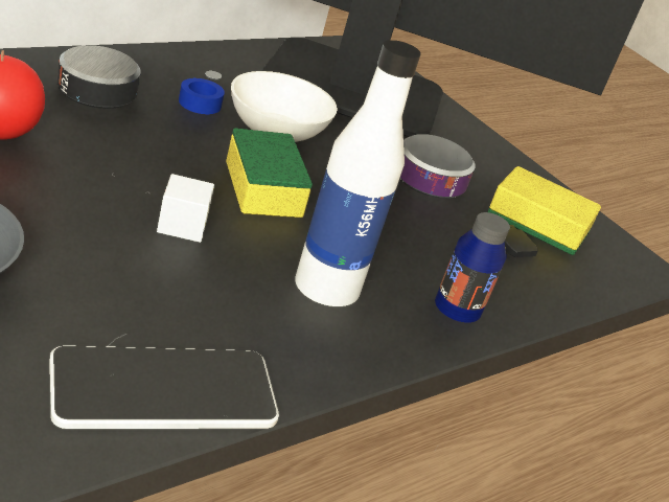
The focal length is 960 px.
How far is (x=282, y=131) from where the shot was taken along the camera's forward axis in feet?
3.331

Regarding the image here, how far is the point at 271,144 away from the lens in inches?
37.81

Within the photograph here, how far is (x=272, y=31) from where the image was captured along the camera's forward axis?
1425 millimetres

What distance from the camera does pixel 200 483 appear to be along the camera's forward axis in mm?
1621

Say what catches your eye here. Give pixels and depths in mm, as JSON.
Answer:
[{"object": "can", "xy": [98, 76], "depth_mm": 996}, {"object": "bottle", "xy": [474, 269], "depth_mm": 835}, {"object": "monitor", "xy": [475, 26], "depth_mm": 1143}]

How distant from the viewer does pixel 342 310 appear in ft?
2.743

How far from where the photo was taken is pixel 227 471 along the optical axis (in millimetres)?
1659

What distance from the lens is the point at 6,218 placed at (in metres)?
0.776

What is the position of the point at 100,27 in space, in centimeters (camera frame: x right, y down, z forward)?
(-30.4, -29.1, 125.3)

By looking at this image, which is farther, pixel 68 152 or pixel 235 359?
pixel 68 152

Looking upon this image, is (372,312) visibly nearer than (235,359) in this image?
No

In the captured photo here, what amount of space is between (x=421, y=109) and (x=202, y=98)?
29.2cm

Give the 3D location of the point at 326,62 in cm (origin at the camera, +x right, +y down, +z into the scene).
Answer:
(-1.0, -24.3, 124.1)

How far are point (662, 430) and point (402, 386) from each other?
1.460 metres

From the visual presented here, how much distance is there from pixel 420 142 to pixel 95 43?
18.91 inches

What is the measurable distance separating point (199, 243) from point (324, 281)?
0.407 ft

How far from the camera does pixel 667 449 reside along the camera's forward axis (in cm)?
201.0

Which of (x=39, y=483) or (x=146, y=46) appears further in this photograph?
(x=146, y=46)
